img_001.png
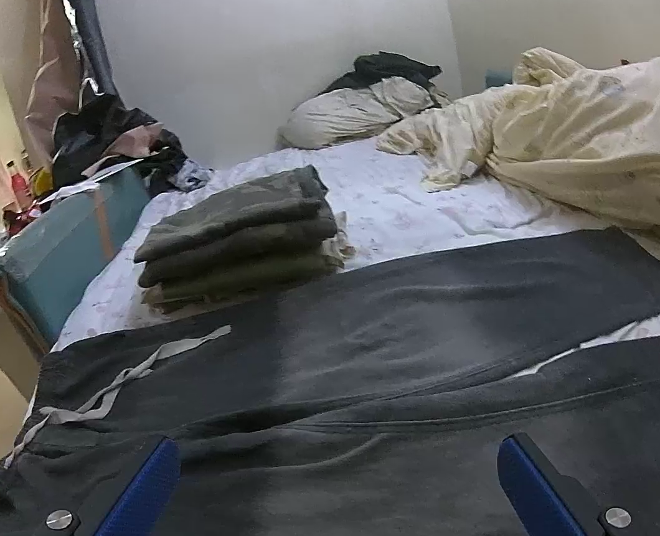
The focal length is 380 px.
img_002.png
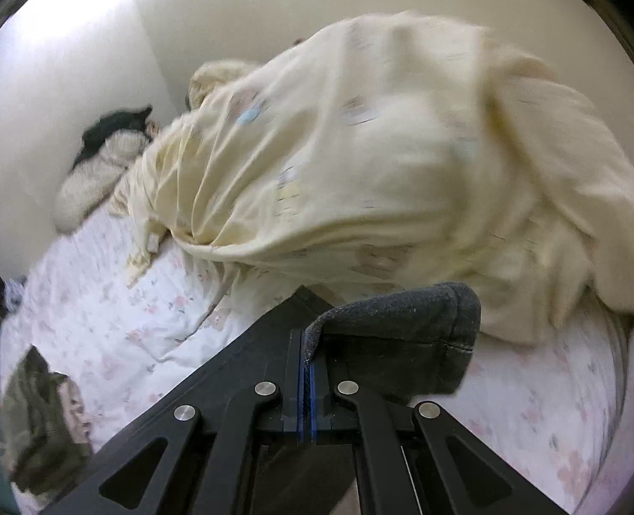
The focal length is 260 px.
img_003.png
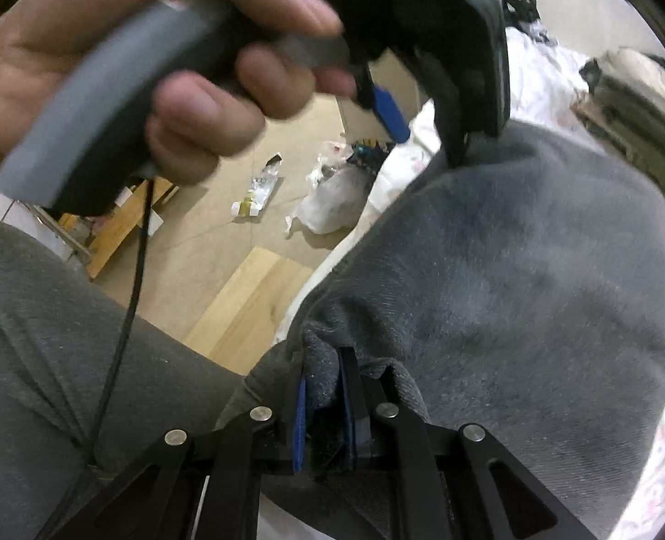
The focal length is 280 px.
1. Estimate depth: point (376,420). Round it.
3 inches
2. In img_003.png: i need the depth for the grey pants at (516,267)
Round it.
5 inches
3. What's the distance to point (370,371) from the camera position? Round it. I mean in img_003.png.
4 inches
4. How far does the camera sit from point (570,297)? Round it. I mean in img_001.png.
16 inches
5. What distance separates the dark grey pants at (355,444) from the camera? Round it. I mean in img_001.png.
12 inches
